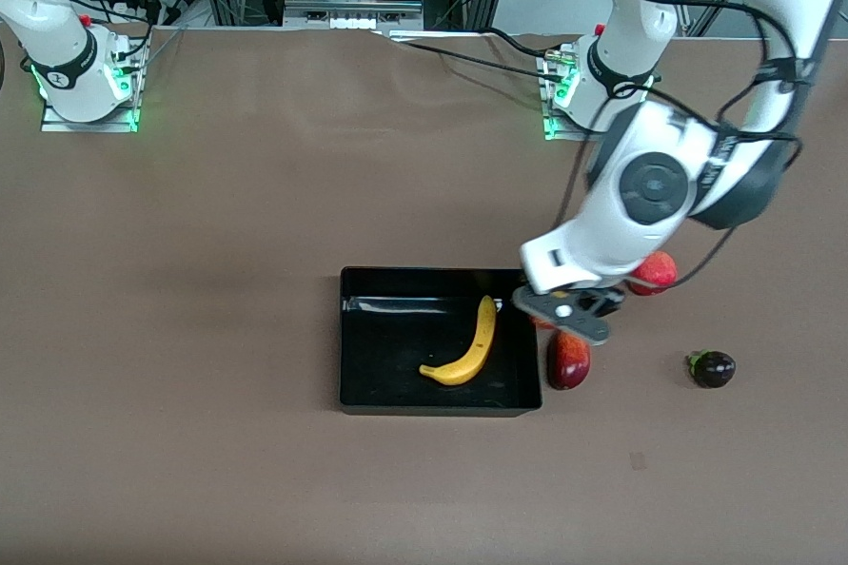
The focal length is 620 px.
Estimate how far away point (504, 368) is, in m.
1.094
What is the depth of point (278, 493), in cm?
103.2
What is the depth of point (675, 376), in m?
1.094
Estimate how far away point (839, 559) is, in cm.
99.6
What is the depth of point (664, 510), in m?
1.023
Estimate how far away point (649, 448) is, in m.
1.054
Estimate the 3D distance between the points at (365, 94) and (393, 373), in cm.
59.5
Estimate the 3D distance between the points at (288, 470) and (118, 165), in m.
0.696
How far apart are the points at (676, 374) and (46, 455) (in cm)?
110.1
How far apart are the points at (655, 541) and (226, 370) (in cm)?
76.8
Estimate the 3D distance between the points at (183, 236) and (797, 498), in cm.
116.4
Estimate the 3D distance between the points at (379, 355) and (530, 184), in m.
0.470
